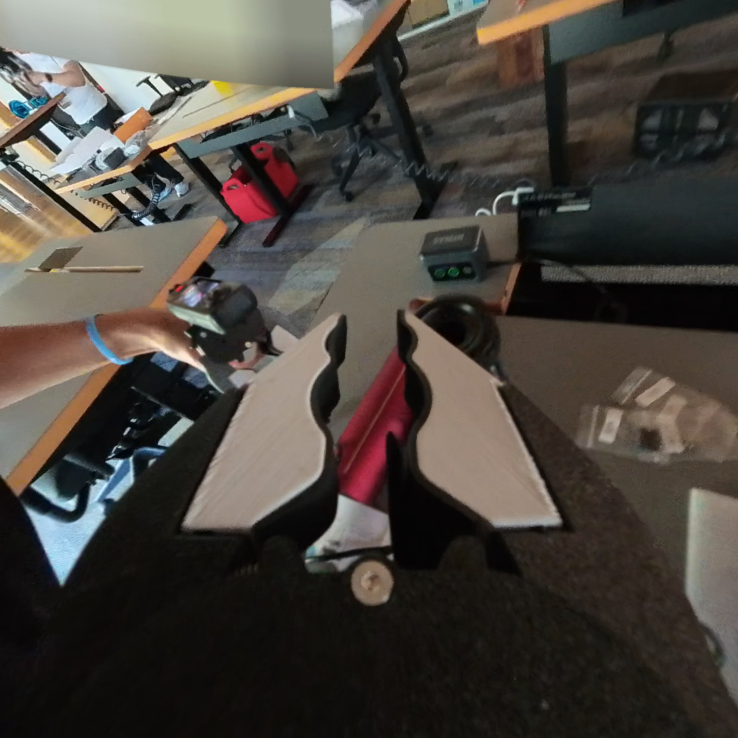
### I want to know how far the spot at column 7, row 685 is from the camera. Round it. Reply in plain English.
Along the camera's viewing axis, the spot at column 7, row 685 is 25cm out.

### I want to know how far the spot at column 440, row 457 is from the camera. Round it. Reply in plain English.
Along the camera's viewing axis, the spot at column 440, row 457 is 8cm out.

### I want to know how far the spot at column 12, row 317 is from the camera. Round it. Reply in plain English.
Along the camera's viewing axis, the spot at column 12, row 317 is 107cm out.

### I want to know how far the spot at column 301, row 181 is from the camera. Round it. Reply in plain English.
Along the camera's viewing axis, the spot at column 301, row 181 is 255cm out.

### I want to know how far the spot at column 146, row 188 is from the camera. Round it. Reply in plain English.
Along the camera's viewing axis, the spot at column 146, row 188 is 350cm out.

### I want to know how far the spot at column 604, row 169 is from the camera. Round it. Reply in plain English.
Along the camera's viewing axis, the spot at column 604, row 169 is 139cm out.

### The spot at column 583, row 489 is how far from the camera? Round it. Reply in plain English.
In this image, the depth of the spot at column 583, row 489 is roughly 7cm.

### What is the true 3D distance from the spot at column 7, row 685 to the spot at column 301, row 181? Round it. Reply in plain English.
The spot at column 7, row 685 and the spot at column 301, row 181 sit about 279cm from each other.

